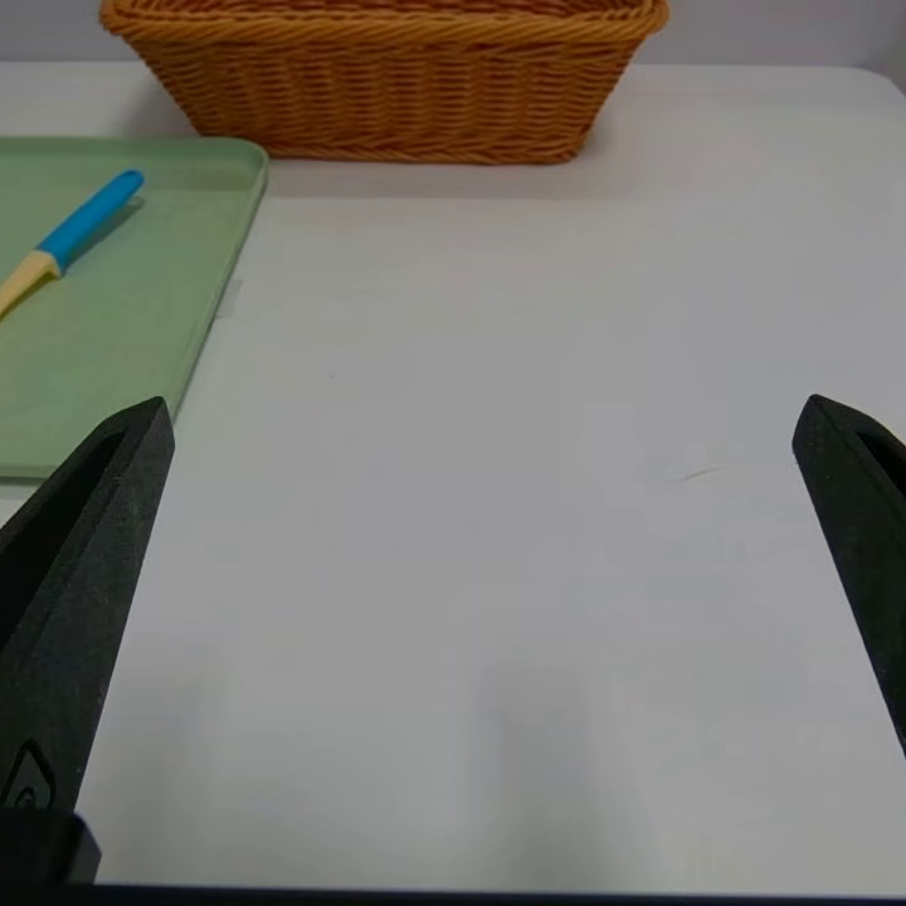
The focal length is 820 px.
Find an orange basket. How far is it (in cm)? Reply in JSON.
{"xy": [339, 79], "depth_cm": 42.6}
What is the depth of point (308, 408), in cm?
32.5
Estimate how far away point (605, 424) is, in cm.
31.5
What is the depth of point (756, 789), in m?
0.214
